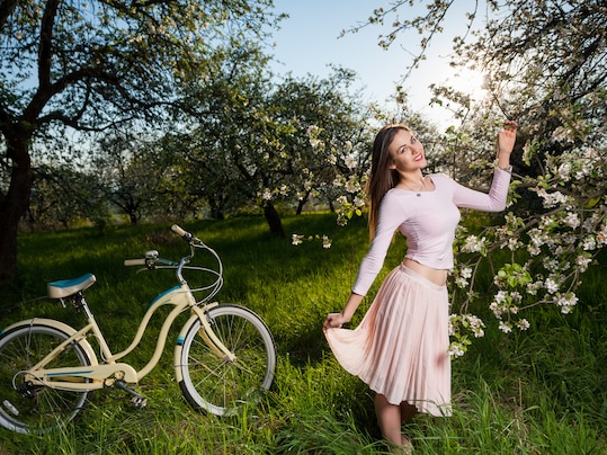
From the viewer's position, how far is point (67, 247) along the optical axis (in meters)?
12.7

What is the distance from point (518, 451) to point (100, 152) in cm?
893

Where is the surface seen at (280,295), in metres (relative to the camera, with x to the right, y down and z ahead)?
(-0.29, 0.88, 6.29)

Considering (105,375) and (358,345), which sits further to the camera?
(105,375)

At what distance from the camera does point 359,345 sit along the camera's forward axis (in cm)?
308

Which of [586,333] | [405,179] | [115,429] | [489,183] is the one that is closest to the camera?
[405,179]

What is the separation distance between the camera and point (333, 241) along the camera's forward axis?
35.5 ft

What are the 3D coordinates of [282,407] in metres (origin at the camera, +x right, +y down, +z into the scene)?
(-0.16, 1.35, 3.66)

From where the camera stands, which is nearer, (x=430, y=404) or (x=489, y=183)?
(x=430, y=404)

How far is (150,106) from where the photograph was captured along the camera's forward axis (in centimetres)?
825

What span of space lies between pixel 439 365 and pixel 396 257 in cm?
549

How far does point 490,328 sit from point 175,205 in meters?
9.29

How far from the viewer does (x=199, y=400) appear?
3681mm

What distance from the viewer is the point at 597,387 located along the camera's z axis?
392 centimetres

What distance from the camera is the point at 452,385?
380cm

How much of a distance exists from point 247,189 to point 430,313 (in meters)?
7.68

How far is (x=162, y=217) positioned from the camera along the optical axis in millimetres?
23935

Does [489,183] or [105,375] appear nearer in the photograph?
[105,375]

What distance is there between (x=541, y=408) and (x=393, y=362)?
123 cm

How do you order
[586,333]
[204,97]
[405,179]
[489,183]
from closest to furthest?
[405,179] → [586,333] → [489,183] → [204,97]

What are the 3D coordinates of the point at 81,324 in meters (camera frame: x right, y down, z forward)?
(-2.90, 1.27, 6.29)

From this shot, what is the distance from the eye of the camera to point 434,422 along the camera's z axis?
317 cm

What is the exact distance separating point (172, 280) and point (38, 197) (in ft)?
16.2
